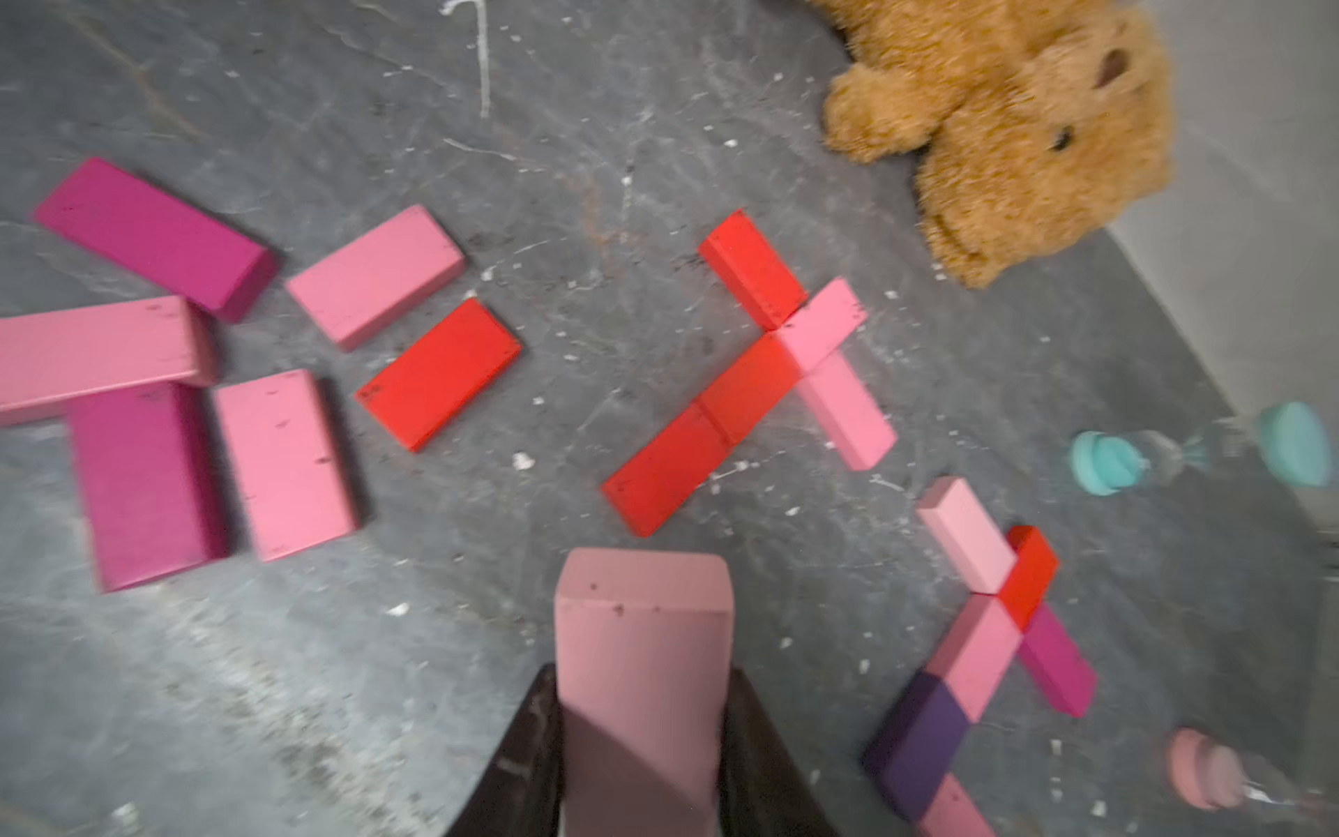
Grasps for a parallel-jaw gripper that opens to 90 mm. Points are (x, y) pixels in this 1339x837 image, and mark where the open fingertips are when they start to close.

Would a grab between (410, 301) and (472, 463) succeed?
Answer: No

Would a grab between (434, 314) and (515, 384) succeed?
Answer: Yes

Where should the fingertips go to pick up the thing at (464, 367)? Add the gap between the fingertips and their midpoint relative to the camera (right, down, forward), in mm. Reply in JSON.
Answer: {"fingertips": [[392, 347], [478, 423]], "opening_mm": 46, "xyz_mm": [-89, -14, 201]}

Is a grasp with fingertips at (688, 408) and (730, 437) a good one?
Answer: No

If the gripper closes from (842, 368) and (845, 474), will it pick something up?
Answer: No

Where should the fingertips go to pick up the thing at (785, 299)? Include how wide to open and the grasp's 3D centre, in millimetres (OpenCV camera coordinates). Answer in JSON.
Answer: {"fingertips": [[709, 361], [783, 414]], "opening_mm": 50, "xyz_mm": [55, -16, 252]}

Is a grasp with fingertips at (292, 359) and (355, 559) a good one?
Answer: Yes

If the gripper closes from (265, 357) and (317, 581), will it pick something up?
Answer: Yes

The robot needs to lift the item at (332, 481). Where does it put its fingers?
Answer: [[266, 365], [332, 567]]

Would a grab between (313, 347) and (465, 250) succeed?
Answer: Yes

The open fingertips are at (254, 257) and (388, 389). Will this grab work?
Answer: No

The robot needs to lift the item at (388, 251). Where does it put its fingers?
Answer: [[299, 338], [455, 233]]

